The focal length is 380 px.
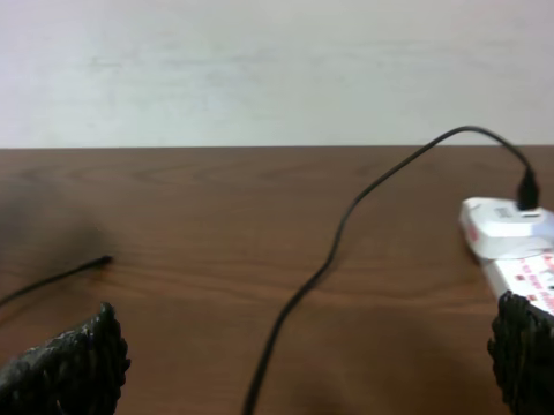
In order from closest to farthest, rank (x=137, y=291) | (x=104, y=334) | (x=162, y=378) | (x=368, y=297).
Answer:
(x=104, y=334), (x=162, y=378), (x=368, y=297), (x=137, y=291)

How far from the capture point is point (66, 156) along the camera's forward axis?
2.198 feet

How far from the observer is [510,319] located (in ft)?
0.27

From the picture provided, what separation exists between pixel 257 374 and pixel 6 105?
680 millimetres

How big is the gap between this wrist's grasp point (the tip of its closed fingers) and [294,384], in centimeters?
18.7

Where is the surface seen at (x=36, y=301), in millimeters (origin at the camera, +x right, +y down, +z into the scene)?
(-223, 88, 361)

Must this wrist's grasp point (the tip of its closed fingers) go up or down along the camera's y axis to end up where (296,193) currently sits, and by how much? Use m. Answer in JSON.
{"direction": "up", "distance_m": 0.053}

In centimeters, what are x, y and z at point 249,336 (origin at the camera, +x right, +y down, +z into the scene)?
(-2.1, 10.2, 30.0)

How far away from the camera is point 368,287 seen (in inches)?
12.95

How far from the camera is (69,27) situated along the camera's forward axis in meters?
0.58

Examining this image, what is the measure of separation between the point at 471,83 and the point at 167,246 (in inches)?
18.99

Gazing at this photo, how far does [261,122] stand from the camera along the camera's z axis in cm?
61.7

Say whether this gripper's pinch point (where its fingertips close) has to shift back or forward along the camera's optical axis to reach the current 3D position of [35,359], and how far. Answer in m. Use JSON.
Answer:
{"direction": "back", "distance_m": 0.019}

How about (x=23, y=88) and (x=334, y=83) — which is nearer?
(x=334, y=83)

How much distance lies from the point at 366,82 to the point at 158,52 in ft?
1.05

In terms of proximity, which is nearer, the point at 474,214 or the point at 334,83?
the point at 474,214

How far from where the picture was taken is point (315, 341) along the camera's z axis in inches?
11.34

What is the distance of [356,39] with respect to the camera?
53.3 centimetres

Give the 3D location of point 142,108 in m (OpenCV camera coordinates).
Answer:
(-0.222, -0.164, 0.634)

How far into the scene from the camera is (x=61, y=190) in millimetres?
557

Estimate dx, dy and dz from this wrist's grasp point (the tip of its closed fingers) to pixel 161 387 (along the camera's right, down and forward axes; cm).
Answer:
(-8.7, 9.3, 17.5)

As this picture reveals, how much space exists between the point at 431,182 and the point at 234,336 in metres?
0.32

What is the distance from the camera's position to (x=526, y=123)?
1.810ft

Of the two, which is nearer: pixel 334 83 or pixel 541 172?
pixel 541 172

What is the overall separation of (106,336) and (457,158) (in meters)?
0.54

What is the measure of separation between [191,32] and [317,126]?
0.24 meters

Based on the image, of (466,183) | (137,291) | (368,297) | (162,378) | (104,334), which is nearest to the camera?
(104,334)
